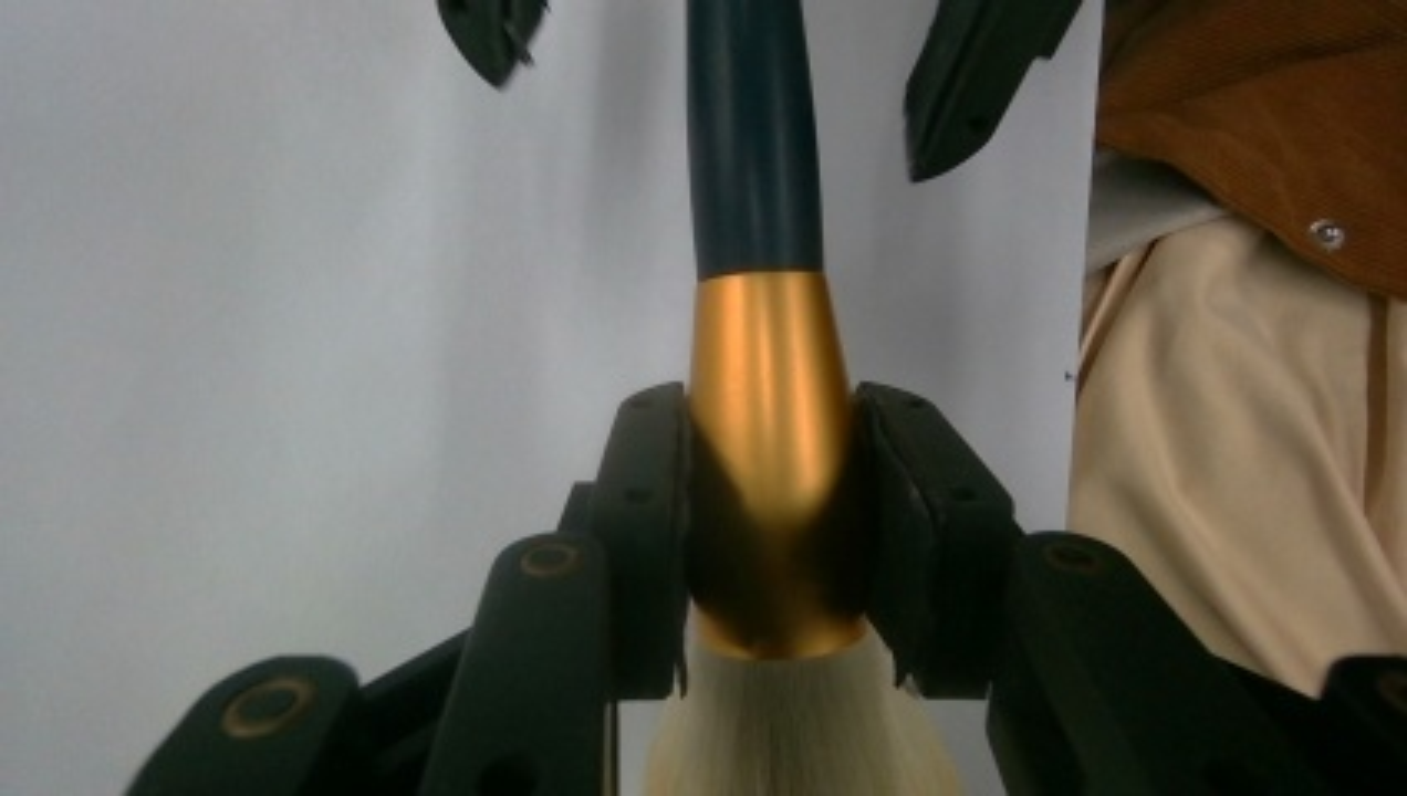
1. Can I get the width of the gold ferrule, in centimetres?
1.6 cm
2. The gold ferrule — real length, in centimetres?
3.9 cm
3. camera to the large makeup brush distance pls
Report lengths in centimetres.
7.2 cm
